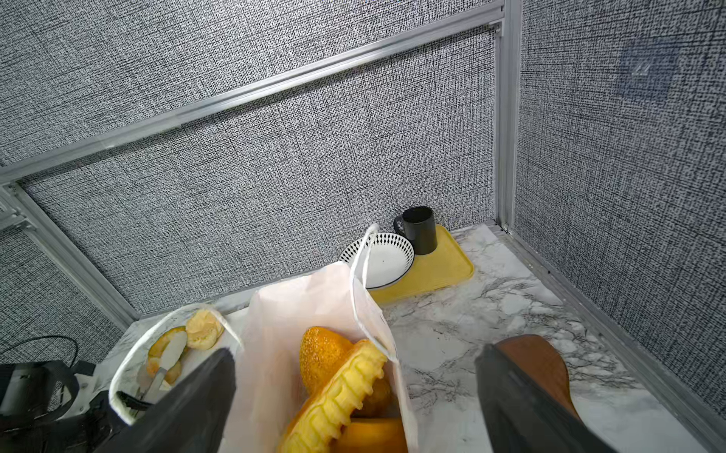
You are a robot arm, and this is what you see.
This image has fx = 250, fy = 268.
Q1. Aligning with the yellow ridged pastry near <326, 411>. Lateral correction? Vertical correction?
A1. Left 1.1 in; down 7.4 in

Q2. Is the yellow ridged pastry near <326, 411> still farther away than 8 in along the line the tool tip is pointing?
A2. No

